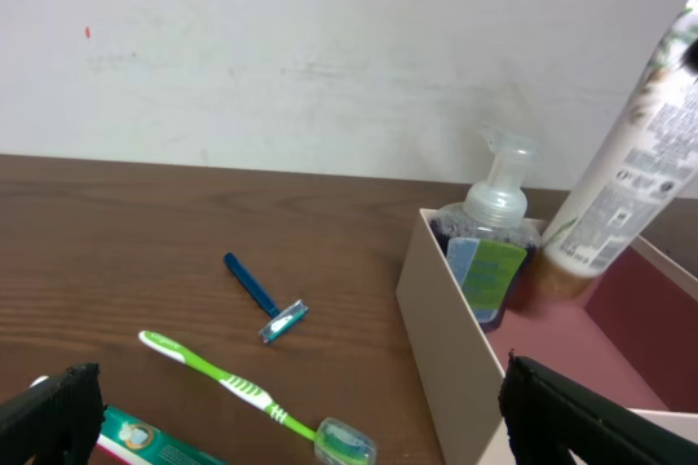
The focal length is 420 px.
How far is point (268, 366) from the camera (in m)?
0.309
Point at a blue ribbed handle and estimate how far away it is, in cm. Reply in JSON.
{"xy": [255, 289], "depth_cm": 36.9}
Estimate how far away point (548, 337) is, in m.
0.366
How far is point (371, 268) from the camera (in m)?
0.432
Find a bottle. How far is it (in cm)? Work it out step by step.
Location: (490, 243)
Endpoints: (446, 205), (535, 250)
Size in the image = sqrt((535 - 446)**2 + (250 - 205)**2) = 100 px
Actual size ~ 7.2 cm
Depth = focal length * actual size / size in the image = 420 * 7.2 / 100 = 30.2 cm
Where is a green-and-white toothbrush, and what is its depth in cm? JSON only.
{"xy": [344, 446], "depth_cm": 24.0}
